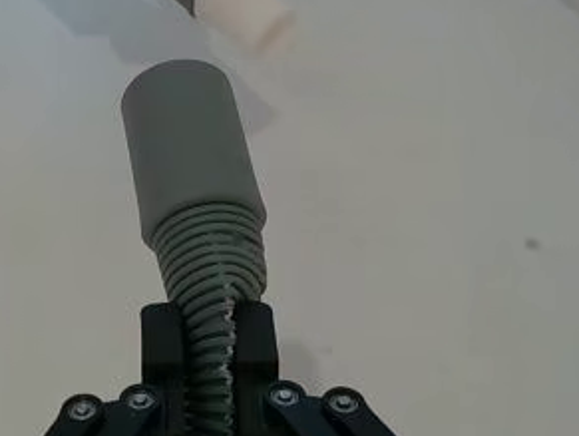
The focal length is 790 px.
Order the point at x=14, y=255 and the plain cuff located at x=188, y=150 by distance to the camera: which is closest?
The plain cuff located at x=188, y=150.
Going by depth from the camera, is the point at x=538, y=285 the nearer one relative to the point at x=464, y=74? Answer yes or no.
Yes.
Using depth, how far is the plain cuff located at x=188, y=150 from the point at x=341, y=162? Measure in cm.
19.5 cm.
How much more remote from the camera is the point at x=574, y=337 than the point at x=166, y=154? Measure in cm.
15.3 cm.
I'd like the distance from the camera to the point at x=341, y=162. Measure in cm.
36.8 cm.
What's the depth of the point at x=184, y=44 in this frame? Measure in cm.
37.0 cm.
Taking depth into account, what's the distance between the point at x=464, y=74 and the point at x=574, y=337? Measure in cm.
15.6 cm.
